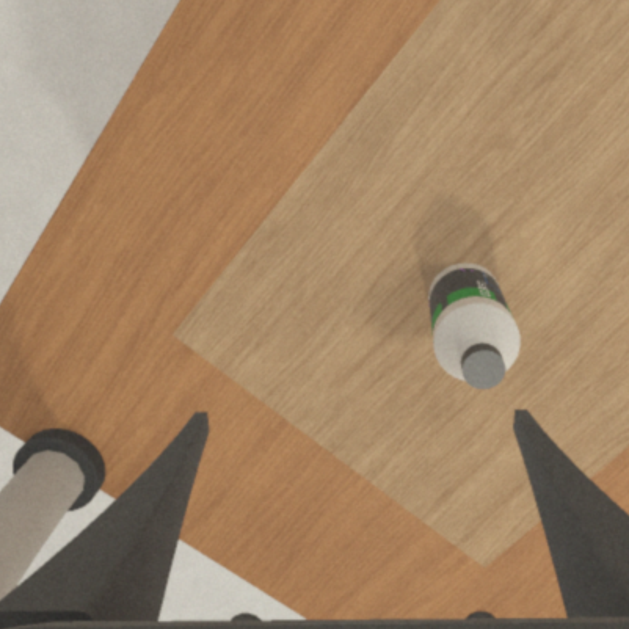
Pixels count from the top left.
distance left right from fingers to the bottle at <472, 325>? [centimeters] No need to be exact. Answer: 8 centimeters to the right
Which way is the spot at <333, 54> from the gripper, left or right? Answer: left
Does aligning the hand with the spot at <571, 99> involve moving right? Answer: yes
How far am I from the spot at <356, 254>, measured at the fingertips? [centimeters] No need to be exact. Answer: 42 centimeters
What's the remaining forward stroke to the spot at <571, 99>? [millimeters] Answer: 404 millimeters
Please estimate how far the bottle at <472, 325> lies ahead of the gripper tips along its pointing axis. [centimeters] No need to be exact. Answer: 28 centimeters
